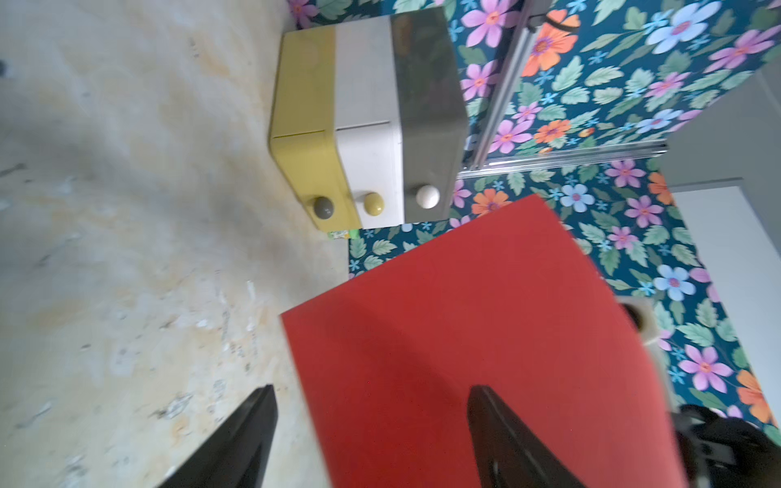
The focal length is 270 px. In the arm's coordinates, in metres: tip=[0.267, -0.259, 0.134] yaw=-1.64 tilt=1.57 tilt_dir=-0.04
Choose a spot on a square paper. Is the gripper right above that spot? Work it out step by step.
Square paper: pixel (486, 337)
Spot straight below the gripper: (49, 430)
Gap right in the image ≈ 0.001 m
Gap up in the image ≈ 0.022 m
Image right, in the arm's axes = (cos(yaw), sin(yaw)) = (cos(-1.64), sin(-1.64)) = (-0.069, -0.998)
Image up, in the arm's axes = (-sin(yaw), cos(yaw)) = (0.998, -0.069)
Move = gap right * image right + gap up * image up = 0.001 * (-0.069, -0.998) + 0.022 * (0.998, -0.069) = (0.022, -0.003) m
Goal = tip + move = (0.267, -0.259) + (0.022, -0.003) = (0.289, -0.262) m
Length of the move = sqrt(0.022^2 + (-0.003)^2) = 0.022 m
Lined up (within 0.02 m)? 0.022 >= 0.02, so no
